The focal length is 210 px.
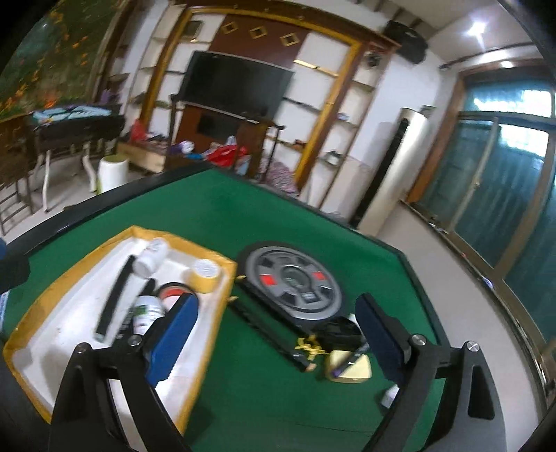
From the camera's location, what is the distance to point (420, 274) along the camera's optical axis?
1.332 m

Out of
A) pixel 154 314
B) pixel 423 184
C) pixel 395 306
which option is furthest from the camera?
pixel 423 184

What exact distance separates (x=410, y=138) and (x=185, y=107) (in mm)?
2506

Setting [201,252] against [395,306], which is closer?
[201,252]

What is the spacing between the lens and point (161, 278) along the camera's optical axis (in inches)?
10.35

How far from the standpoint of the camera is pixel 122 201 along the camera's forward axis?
37.0 cm

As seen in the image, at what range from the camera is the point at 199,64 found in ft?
5.773

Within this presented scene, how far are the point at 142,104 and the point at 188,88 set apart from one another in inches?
30.02

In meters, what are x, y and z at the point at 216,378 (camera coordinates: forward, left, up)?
(0.189, 0.066, -0.158)

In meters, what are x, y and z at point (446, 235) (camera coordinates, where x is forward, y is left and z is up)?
(1.262, -1.307, -0.011)

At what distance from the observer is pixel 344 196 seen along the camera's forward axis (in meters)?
2.353

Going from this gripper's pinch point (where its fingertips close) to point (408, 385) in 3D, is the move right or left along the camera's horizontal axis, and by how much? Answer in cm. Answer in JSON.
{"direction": "right", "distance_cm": 4.0}

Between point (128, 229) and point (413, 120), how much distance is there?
84.94 inches

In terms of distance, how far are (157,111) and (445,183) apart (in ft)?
11.350

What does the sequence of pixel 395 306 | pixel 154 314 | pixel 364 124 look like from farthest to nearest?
pixel 364 124, pixel 395 306, pixel 154 314

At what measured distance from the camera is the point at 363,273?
0.525 metres

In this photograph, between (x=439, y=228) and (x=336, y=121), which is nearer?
(x=439, y=228)

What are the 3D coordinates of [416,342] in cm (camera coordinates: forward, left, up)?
(6.2, -5.4, -4.3)

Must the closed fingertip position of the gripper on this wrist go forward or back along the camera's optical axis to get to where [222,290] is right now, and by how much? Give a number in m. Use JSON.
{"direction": "forward", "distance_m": 0.139}

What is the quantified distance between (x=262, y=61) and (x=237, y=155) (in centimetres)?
136.2

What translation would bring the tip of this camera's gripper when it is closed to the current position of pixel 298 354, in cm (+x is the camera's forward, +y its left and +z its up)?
(11.4, -2.7, -11.9)

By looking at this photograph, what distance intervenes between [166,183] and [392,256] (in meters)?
0.802

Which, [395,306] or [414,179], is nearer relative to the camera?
[395,306]

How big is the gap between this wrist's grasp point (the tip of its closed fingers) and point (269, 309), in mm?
196

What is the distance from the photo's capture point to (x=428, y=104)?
161.2 cm

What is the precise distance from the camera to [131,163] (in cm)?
203.1

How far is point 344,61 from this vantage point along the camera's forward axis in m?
1.668
